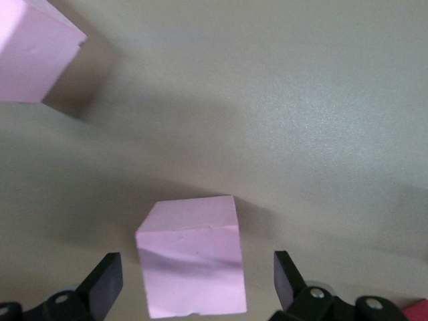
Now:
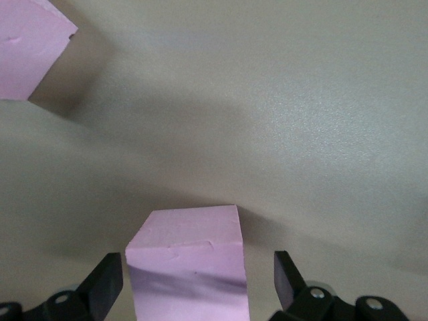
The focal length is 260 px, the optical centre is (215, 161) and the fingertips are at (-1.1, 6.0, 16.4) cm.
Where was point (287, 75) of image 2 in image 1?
[277, 78]
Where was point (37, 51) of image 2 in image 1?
[51, 58]
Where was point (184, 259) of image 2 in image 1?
[187, 240]
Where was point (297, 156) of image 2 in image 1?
[287, 150]
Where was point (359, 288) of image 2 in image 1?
[344, 269]
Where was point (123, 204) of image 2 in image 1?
[129, 196]
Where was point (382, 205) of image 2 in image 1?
[363, 194]
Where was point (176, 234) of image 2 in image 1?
[179, 220]
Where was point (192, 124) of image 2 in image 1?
[192, 122]
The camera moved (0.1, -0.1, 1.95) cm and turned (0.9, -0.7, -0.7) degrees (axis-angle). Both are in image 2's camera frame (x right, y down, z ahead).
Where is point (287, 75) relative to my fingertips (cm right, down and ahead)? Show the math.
Match in image 1: (277, 78)
Lens distortion: small
Corrected for the turn = (277, 78) rotated by (-0.9, 0.7, 0.7) degrees = (281, 83)
Parallax in y = 83 − 75 = 8 px, too small to triangulate
Depth ≈ 17.5 cm
Right of the camera = (x − centre x) × depth ÷ focal length = (287 − 215) × 17.5 ÷ 260 = 4.8 cm
Down from the camera = (y − centre y) × depth ÷ focal length = (75 − 161) × 17.5 ÷ 260 = -5.8 cm
From the fingertips = (right, down, depth) − fingertips = (4.8, -5.8, 17.5) − (-1.1, 6.0, 16.4) = (5.9, -11.8, 1.1) cm
If I closed now, would that point be between the fingertips? no
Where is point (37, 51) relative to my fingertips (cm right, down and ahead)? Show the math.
Match in image 1: (51, 58)
Lens distortion: small
Corrected for the turn = (51, 58) rotated by (-0.9, 0.7, 0.7) degrees = (58, 62)
Parallax in x = 58 − 37 = 21 px
Pixels from centre = 58 − 215 = -157 px
Depth = (focal length × move right − pixels from centre × move ahead) ÷ parallax = (260 × 0.1 − (-157) × 1.95) ÷ 21 = (26 − (-306.15)) ÷ 21 = 332.15 ÷ 21 = 15.8 cm
Right of the camera ≈ -11.0 cm
Down from the camera ≈ -6.8 cm
From the fingertips = (right, down, depth) − fingertips = (-11.0, -6.8, 15.8) − (-1.1, 6.0, 16.4) = (-9.9, -12.8, -0.6) cm
If I closed now, would that point be between the fingertips? no
